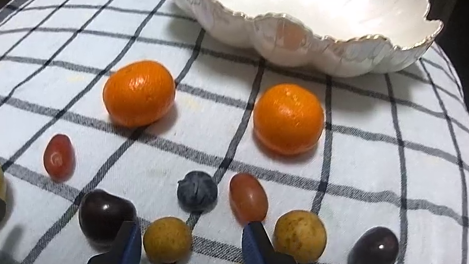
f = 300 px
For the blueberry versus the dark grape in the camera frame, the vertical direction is up.
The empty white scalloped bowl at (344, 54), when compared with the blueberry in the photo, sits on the right.
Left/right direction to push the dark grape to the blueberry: left.
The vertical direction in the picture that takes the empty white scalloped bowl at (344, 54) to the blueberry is down.
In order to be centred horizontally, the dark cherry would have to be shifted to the right.
